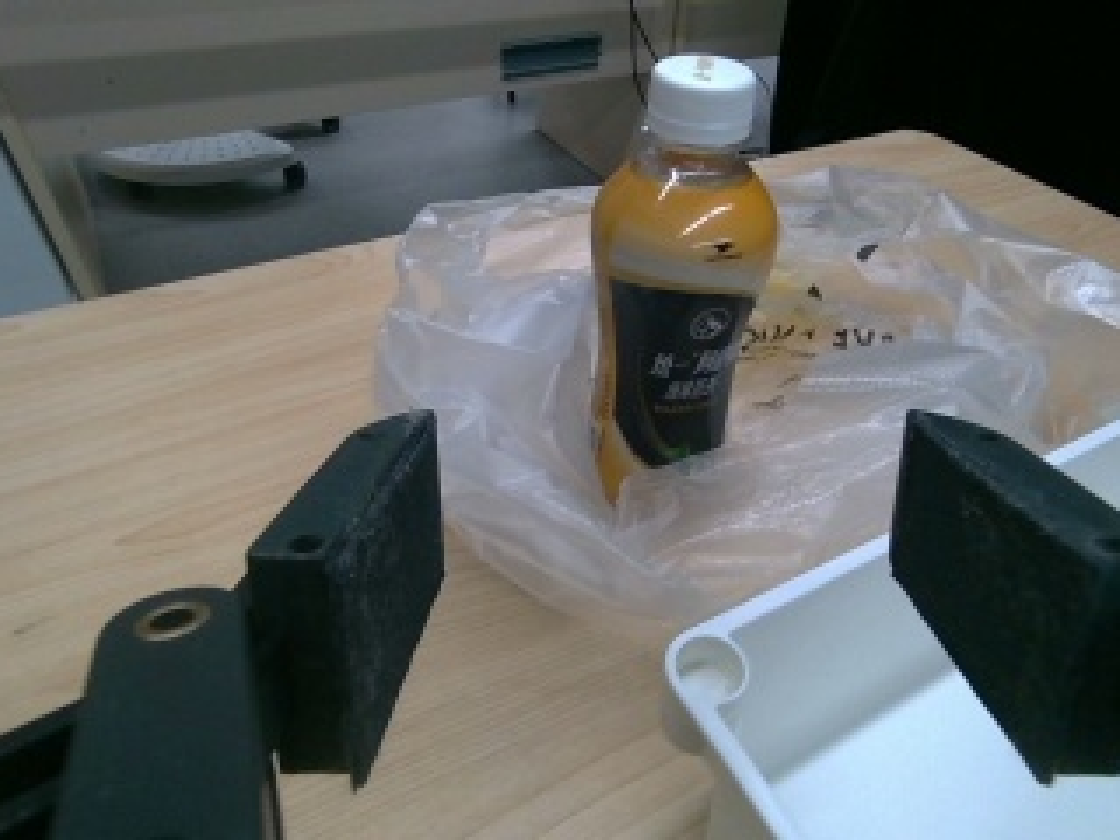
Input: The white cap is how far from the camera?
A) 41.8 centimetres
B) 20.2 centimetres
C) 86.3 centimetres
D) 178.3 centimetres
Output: B
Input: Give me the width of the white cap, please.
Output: 2.9 centimetres
